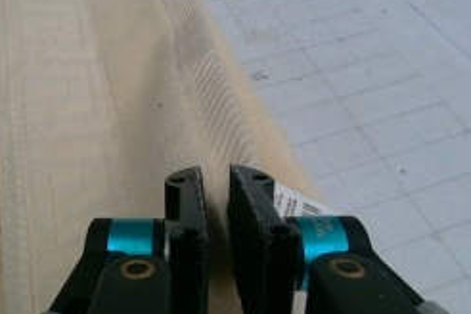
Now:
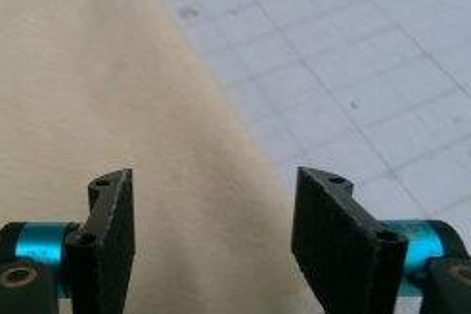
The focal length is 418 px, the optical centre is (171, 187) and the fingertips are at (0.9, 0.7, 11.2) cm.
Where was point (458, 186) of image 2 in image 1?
out of view
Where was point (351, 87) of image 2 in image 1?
[401, 155]
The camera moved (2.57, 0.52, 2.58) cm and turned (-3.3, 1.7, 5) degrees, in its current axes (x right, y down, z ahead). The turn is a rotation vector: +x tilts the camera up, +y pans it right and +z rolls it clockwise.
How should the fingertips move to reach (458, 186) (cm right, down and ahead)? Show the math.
Match in image 1: out of view, so can't triangulate
Estimated depth ≈ 14.3 cm
Right of the camera = (x − centre x) × depth ÷ focal length = (458 − 171) × 14.3 ÷ 418 = 9.8 cm
Down from the camera = (y − centre y) × depth ÷ focal length = (186 − 187) × 14.3 ÷ 418 = 0.0 cm
From the fingertips = (right, down, depth) − fingertips = (9.8, 0.0, 14.3) − (0.9, 0.7, 11.2) = (8.9, -0.7, 3.1) cm
Between the fingers? no
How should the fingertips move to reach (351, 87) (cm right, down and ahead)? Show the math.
Match in image 1: (401, 155)
Lens distortion: small
With the camera's turn undone = (401, 155) rotated by (3.3, -1.7, -5) degrees = (382, 112)
Parallax in x = 382 − 351 = 31 px
Pixels from centre = 382 − 171 = 211 px
Depth = (focal length × move right − pixels from centre × move ahead) ÷ parallax = (418 × 2.57 − 211 × 2.58) ÷ 31 = (1074.26 − 544.38) ÷ 31 = 529.88 ÷ 31 = 17.1 cm
Right of the camera = (x − centre x) × depth ÷ focal length = (351 − 171) × 17.1 ÷ 418 = 7.4 cm
Down from the camera = (y − centre y) × depth ÷ focal length = (87 − 187) × 17.1 ÷ 418 = -4.1 cm
From the fingertips = (right, down, depth) − fingertips = (7.4, -4.1, 17.1) − (0.9, 0.7, 11.2) = (6.5, -4.8, 5.9) cm
Between the fingers? no
